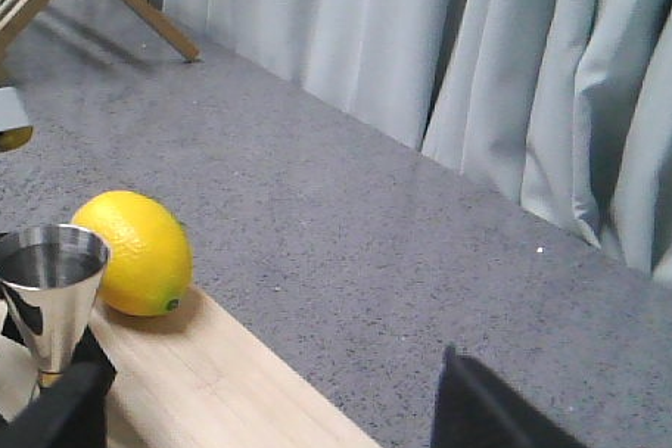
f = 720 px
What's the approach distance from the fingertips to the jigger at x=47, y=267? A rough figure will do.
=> 18 centimetres in the pointing direction.
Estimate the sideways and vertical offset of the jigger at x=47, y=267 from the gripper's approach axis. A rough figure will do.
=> Shift 10 centimetres left and 6 centimetres down.
